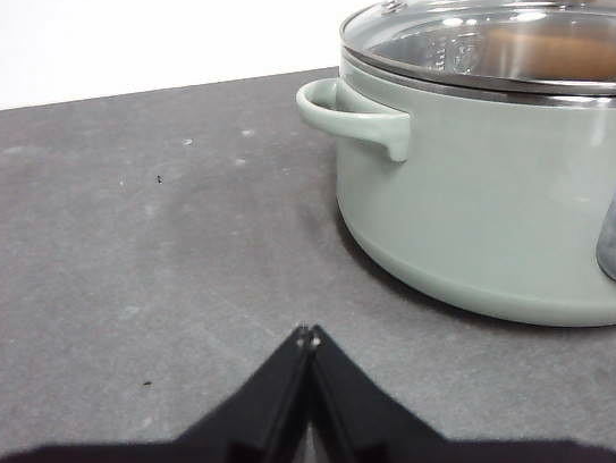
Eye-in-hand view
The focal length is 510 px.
Operator: Depth of the pot located at 480,193 from the viewer?
Robot: Approximately 0.236 meters.
Operator: Depth of the surface at 278,351 from the viewer?
Robot: Approximately 0.114 meters.
Operator: Depth of the surface at 528,80 from the viewer?
Robot: Approximately 0.211 meters.
